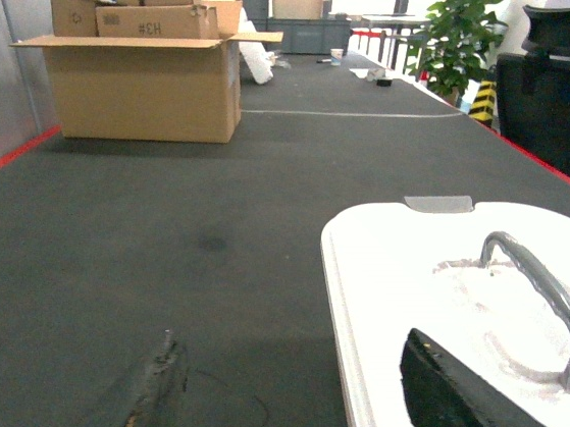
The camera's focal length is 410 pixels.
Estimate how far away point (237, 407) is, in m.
0.40
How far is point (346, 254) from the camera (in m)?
0.34
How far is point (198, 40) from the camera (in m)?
0.93
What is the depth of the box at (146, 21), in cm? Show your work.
True size ≈ 30.0 cm
Edge pixels: (97, 21), (216, 21)
Size in the image = 216 - 97 = 119 px
Depth = focal length * true size / size in the image = 410 * 30.0 / 119 = 103.4 cm
